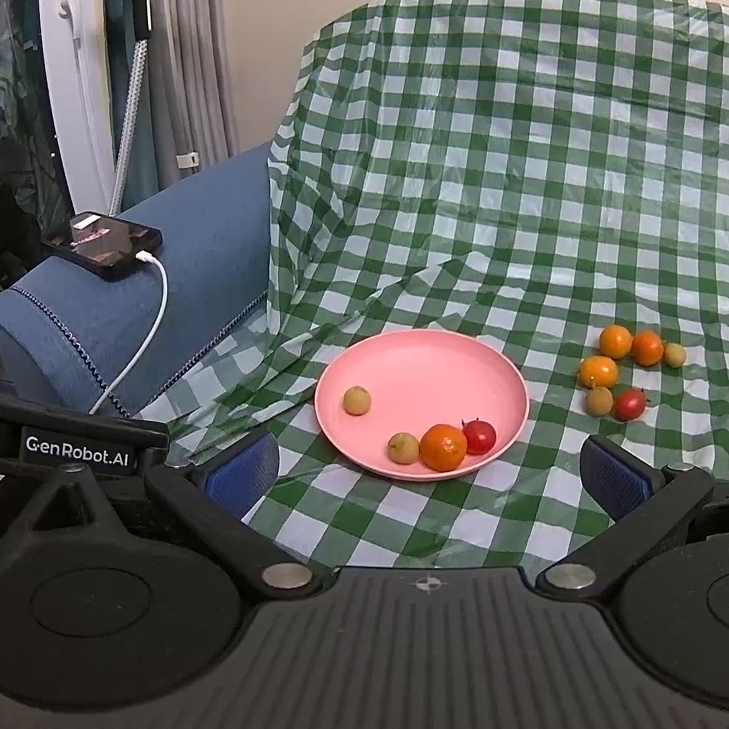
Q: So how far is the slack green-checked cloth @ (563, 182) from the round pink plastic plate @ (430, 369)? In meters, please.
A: 0.378m.
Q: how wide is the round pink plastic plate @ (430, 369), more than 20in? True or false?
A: False.
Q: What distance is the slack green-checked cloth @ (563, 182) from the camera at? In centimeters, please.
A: 68.3cm.
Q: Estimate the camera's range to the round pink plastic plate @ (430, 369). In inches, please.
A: 19.4in.
